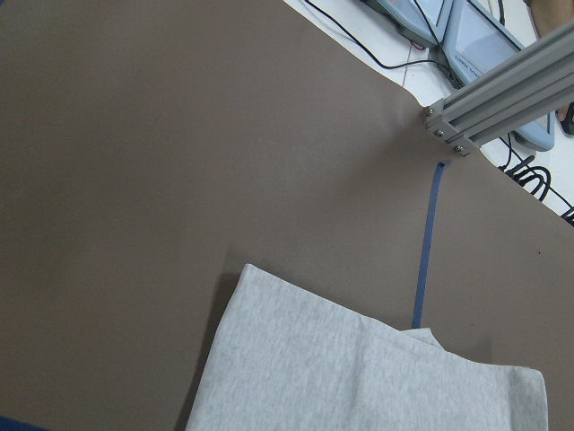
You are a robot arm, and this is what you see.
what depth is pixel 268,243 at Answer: Around 0.322 m
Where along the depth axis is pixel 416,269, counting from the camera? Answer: Around 0.396 m
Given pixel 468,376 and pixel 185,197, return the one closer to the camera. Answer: Pixel 185,197
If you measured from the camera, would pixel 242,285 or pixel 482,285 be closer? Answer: Pixel 242,285
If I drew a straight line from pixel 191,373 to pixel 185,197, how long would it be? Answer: Around 0.120 m
